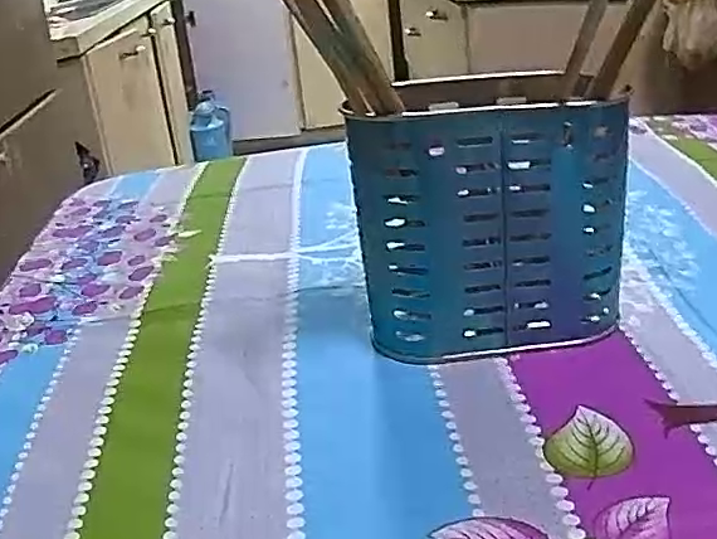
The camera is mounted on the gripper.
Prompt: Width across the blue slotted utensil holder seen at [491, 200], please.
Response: 14.7 centimetres

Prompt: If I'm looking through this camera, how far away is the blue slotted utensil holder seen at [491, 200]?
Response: 38.5 centimetres

